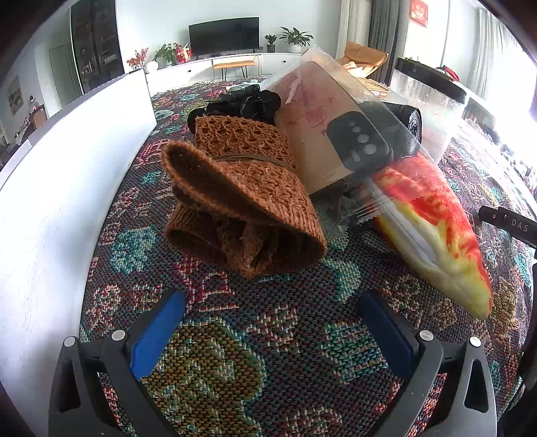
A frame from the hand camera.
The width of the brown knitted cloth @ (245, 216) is 6.3 cm.
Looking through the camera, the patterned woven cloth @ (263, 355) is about 9.2 cm away.
